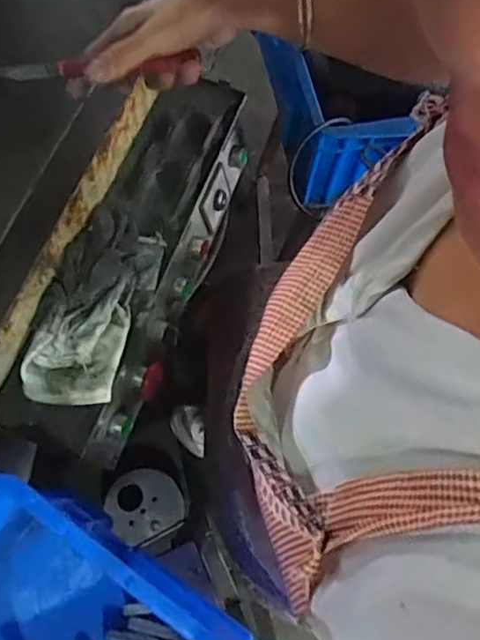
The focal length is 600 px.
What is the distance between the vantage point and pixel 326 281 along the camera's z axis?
278 millimetres

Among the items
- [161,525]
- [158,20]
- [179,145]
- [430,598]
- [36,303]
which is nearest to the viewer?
[430,598]

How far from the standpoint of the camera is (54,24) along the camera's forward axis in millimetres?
494

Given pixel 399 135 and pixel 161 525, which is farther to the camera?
pixel 161 525

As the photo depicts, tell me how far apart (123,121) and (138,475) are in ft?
2.69

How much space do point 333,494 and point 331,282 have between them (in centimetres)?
9.2

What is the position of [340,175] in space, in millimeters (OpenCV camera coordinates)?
(124, -178, 726)

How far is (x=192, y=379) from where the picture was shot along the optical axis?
112.5 centimetres

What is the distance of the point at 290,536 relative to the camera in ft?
0.89

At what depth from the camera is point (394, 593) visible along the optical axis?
7.41 inches

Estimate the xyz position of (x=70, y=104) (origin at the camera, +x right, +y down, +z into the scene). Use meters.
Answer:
(-0.133, -0.168, 0.451)

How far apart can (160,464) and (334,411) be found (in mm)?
1036

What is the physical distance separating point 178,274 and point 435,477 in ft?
1.65

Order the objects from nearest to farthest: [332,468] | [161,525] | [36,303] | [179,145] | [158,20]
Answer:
[332,468], [158,20], [36,303], [179,145], [161,525]

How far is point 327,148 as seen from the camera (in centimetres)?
66.6

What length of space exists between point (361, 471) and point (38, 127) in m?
0.36

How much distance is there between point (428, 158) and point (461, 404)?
120 millimetres

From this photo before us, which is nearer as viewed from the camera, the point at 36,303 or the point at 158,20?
the point at 158,20

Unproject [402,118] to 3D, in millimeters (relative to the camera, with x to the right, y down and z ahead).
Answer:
(180, -222, 643)

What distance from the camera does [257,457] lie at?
25.7 centimetres

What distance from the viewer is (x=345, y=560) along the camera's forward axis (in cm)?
22.7

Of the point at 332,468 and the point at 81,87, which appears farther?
the point at 81,87

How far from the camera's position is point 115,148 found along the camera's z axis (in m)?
0.57
